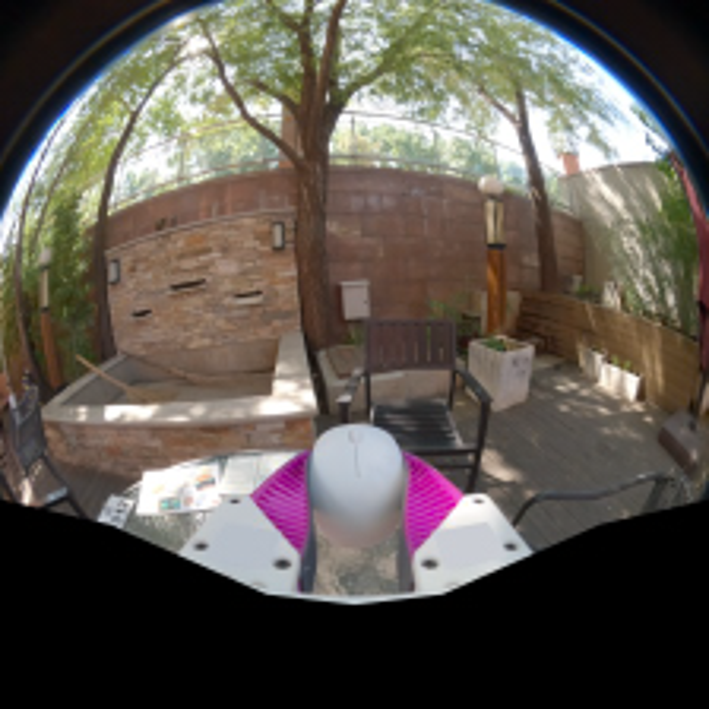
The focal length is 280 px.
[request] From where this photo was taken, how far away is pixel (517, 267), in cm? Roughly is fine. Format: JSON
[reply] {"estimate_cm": 383}
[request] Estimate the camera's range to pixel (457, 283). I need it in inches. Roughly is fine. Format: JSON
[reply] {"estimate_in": 143}
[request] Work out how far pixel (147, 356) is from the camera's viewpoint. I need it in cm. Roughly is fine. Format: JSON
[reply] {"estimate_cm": 276}
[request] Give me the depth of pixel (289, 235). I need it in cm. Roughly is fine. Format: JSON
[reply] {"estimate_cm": 280}
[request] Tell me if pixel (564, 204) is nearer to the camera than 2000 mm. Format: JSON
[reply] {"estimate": false}
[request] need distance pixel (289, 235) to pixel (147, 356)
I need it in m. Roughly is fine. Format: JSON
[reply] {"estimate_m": 2.32}
